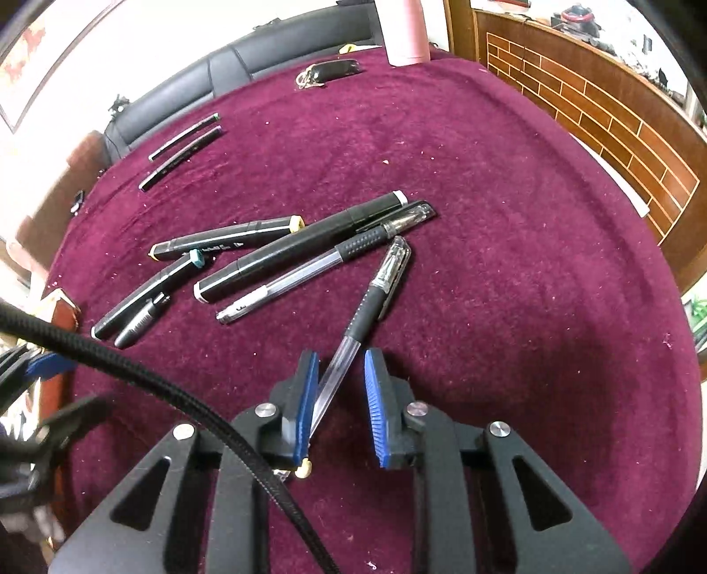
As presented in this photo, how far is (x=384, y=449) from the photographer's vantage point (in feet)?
0.224

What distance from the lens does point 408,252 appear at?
0.148 meters

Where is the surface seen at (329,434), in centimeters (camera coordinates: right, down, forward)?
(-0.5, 6.7, 11.6)

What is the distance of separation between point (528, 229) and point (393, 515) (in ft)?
0.580

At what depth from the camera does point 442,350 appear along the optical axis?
123mm

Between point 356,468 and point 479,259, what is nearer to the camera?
point 356,468

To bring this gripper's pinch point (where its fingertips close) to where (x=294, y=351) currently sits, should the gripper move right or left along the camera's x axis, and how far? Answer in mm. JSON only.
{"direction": "left", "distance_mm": 25}

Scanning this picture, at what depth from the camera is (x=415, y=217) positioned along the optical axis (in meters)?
0.157

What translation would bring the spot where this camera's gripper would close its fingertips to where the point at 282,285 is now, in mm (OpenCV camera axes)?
(-35, -40, 27)

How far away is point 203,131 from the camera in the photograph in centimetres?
33.5

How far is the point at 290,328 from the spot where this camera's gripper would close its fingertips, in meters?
0.038

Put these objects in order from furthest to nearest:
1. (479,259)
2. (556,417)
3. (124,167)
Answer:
(124,167) > (479,259) > (556,417)

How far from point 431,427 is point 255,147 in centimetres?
30.0

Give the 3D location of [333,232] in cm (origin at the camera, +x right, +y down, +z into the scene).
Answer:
(-0.4, -3.5, 16.0)

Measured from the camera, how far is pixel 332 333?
0.461 feet

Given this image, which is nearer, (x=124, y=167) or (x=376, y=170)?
(x=376, y=170)

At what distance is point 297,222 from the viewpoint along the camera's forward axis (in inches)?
6.57

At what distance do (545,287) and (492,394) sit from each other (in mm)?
68

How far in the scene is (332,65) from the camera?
0.304 meters

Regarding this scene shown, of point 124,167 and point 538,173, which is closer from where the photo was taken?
point 538,173

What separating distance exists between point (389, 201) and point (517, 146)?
142mm

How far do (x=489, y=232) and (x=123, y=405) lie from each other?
0.288 metres

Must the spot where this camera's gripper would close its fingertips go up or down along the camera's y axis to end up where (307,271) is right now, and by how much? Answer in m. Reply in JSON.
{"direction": "up", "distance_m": 0.048}

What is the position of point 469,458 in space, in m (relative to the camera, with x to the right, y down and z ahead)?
(0.038, 0.049, 0.063)

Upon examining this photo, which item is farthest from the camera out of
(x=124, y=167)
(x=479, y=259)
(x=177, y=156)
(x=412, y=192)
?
(x=124, y=167)

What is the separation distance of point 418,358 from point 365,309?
3.5 centimetres

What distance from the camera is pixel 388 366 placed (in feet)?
0.415
